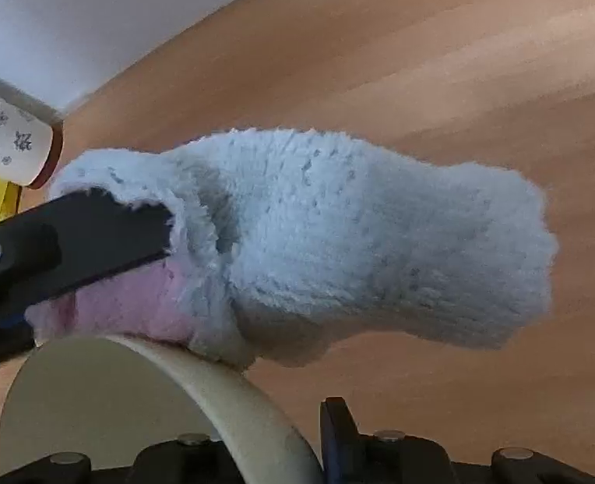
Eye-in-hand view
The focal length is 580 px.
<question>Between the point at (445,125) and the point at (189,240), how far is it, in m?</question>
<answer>0.189 meters</answer>
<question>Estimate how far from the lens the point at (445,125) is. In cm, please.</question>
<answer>27.9 centimeters</answer>
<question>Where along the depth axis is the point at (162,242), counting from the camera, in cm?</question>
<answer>12.5 centimeters</answer>
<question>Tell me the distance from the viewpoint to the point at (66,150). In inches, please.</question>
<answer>20.4 inches</answer>
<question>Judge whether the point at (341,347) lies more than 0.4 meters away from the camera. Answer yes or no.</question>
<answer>no</answer>
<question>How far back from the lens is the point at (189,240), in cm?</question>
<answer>12.8 centimeters</answer>
